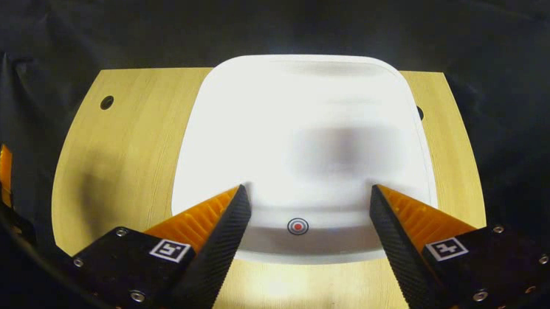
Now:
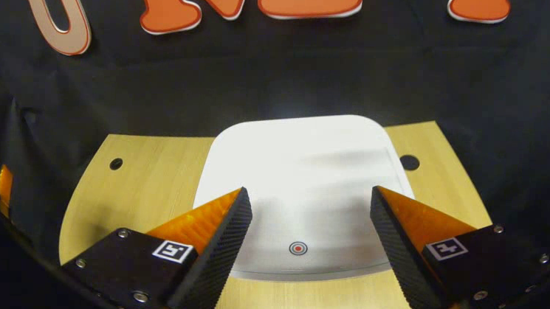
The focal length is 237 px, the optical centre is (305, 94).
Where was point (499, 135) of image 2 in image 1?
[504, 102]
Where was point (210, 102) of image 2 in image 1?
[207, 33]
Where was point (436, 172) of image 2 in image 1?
[439, 127]
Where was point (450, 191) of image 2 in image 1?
[450, 151]
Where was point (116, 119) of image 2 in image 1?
[107, 53]
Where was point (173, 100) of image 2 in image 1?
[168, 31]
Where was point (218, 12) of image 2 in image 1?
out of view
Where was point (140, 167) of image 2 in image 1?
[131, 104]
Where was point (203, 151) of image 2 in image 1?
[197, 82]
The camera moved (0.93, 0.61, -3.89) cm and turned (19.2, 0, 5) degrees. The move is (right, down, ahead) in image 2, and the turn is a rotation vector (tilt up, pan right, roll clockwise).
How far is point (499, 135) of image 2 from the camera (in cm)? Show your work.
Same point in image 1: (504, 102)
Lens distortion: too large to triangulate
Estimated depth ~ 51.5 cm
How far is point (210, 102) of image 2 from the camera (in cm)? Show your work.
Same point in image 1: (207, 33)
Lens distortion: too large to triangulate
Estimated depth ~ 45.5 cm
